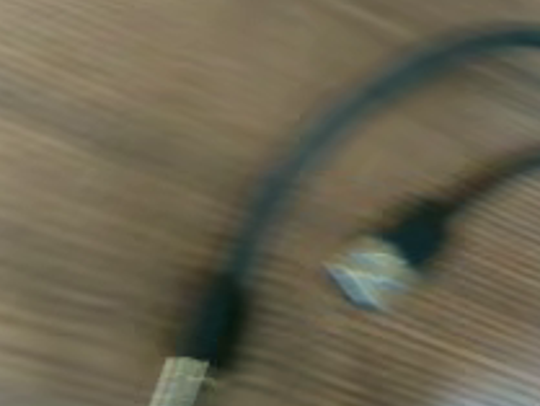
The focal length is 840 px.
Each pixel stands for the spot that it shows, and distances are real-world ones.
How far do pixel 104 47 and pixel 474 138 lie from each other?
0.325 ft

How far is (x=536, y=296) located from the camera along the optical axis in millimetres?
231

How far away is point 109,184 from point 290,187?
0.043 m

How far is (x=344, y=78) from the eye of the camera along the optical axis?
20.0cm

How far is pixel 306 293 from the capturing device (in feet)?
0.642

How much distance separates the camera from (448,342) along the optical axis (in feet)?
0.710

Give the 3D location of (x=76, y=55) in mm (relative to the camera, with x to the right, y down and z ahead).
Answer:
(-40, -30, 167)

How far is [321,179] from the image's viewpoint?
19.7 cm

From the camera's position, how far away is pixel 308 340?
0.644 feet

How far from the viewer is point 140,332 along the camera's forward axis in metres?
0.176

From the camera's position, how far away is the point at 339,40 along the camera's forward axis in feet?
0.652

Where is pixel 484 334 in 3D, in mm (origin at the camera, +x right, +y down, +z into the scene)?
(52, 32, 222)

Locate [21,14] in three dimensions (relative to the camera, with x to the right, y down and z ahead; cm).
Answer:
(-5.0, -3.8, 16.1)

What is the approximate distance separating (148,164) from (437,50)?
8.2 centimetres

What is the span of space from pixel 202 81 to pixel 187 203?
2.7 cm

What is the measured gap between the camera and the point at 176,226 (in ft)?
0.588
